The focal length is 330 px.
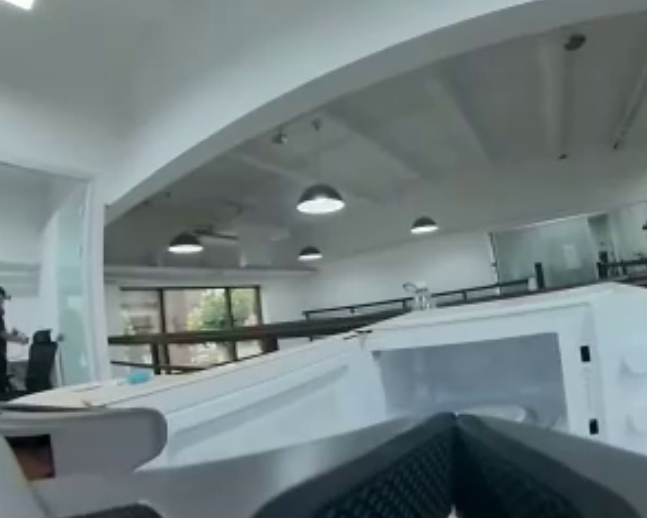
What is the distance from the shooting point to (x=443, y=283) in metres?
4.37

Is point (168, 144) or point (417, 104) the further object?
point (417, 104)

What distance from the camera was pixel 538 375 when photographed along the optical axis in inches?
18.25

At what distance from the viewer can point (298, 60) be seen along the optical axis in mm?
1698

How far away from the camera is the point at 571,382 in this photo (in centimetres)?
32.6

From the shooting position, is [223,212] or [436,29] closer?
[436,29]

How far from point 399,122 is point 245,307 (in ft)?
12.34

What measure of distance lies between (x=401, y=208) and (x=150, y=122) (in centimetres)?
334.3

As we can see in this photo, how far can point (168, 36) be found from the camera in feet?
9.02

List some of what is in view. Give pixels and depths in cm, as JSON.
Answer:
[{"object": "microwave", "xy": [511, 353], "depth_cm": 51.2}]

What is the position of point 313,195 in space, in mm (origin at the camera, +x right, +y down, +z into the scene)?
(-118, -665, 3571)

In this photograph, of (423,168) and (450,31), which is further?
(423,168)

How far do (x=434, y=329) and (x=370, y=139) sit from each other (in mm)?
3774

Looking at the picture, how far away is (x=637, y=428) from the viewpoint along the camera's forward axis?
0.24 metres

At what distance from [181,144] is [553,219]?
13.628 ft

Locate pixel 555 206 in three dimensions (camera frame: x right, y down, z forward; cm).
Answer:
(298.8, -72.0, 359.7)

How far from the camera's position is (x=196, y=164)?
8.104ft

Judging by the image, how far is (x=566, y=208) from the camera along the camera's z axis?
350.4 centimetres
